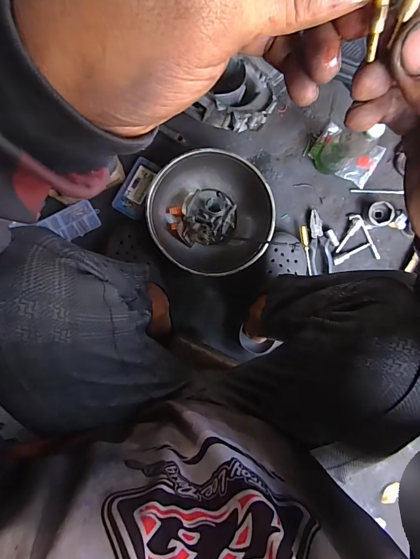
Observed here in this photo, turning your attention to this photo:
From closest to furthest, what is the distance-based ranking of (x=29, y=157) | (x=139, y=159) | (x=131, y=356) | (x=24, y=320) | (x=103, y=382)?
(x=29, y=157), (x=24, y=320), (x=103, y=382), (x=131, y=356), (x=139, y=159)

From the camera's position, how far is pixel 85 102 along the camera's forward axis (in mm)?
114

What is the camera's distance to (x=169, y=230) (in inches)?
28.94

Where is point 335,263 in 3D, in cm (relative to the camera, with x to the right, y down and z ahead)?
(29.2, -3.8, 77.7)

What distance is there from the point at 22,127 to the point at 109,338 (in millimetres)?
235

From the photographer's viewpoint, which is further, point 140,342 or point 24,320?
point 140,342

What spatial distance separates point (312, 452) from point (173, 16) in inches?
16.51

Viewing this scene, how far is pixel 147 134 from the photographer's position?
0.519 feet

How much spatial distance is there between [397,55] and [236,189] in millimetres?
628

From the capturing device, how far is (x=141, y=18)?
94 millimetres

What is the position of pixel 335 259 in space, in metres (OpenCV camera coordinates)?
(0.292, -0.047, 0.778)

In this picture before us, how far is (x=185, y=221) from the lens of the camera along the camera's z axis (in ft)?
2.41

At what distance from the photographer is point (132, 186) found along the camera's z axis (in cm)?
73.4

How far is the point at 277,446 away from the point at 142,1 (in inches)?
16.10

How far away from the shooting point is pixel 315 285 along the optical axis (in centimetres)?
50.8

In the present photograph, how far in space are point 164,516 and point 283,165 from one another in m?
0.71

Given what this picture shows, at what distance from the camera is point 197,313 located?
2.613 ft

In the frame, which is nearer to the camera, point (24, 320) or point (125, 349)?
point (24, 320)

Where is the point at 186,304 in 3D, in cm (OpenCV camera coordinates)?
(-5.4, 5.9, 78.8)

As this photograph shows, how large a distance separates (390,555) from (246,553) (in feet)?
0.33

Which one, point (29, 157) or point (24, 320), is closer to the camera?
point (29, 157)

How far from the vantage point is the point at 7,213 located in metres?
0.16

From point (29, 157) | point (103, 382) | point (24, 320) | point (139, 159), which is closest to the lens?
point (29, 157)
